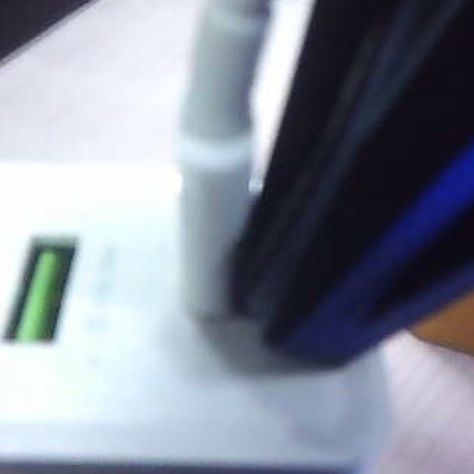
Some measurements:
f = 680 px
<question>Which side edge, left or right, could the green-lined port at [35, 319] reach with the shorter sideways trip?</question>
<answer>left</answer>
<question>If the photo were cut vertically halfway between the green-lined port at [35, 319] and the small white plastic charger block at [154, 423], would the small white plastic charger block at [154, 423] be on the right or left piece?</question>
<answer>right</answer>
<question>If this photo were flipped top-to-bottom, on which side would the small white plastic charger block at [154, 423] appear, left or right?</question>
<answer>left</answer>
